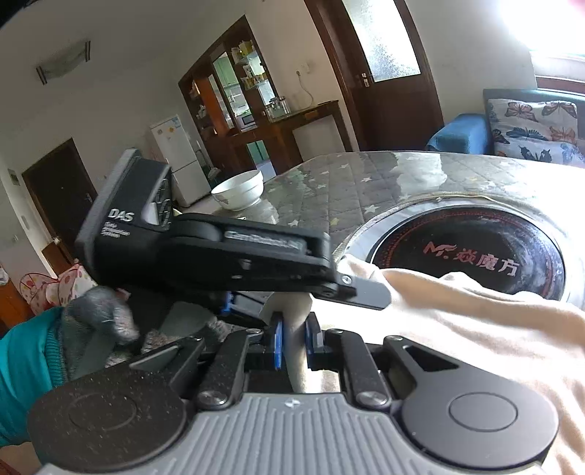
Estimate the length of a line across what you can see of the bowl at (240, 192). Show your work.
True size ≈ 11.4 cm
Edge pixels: (218, 202), (263, 181)
Apparent size = √((263 - 218)² + (202 - 181)²) = 50 px
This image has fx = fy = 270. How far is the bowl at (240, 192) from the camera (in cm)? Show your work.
Distance = focal length × true size / apparent size = 270 × 11.4 / 50 = 61.6 cm
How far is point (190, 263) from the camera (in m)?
0.130
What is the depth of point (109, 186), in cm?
13.2
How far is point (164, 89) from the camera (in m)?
3.552
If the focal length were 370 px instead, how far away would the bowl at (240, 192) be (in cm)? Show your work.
Distance = focal length × true size / apparent size = 370 × 11.4 / 50 = 84.4 cm
